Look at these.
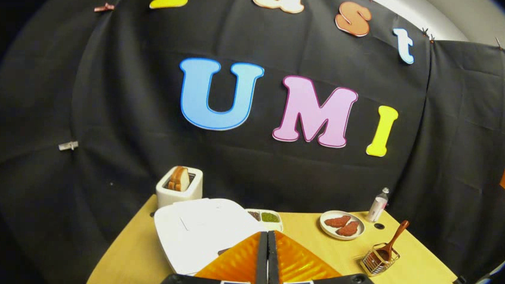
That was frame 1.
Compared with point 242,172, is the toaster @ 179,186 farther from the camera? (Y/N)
N
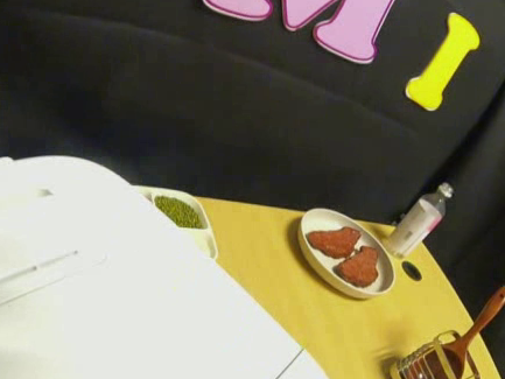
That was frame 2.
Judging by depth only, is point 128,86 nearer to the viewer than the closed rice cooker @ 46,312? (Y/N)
N
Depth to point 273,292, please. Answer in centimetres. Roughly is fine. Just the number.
50
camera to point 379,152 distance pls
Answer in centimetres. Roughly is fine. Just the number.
72
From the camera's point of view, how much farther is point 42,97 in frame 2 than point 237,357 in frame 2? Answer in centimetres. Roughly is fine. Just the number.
29
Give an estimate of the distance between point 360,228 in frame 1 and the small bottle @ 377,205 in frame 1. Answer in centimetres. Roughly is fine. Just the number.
16
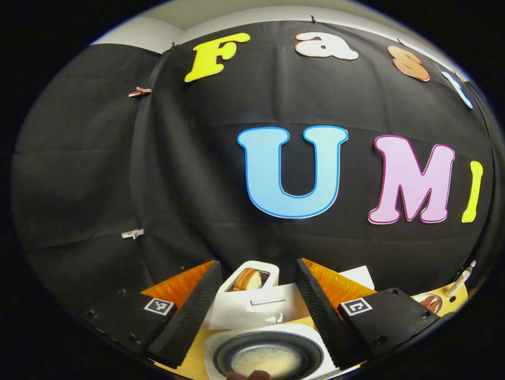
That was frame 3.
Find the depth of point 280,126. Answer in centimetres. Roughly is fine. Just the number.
45
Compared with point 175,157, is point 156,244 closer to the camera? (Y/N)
N
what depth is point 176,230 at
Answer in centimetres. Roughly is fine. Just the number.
62
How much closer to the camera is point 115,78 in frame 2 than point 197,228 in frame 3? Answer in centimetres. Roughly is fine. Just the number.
9
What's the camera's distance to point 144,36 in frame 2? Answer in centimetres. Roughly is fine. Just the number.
47
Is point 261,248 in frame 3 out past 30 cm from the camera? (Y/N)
Y
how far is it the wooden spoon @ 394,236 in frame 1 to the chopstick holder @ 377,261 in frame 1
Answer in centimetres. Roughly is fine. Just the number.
10
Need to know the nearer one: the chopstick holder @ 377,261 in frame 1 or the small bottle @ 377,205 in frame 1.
chopstick holder
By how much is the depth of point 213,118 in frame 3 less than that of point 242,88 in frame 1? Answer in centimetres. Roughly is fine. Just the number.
21
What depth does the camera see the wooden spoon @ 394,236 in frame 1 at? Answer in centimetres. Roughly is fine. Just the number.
40
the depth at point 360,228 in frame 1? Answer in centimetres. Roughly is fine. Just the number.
64
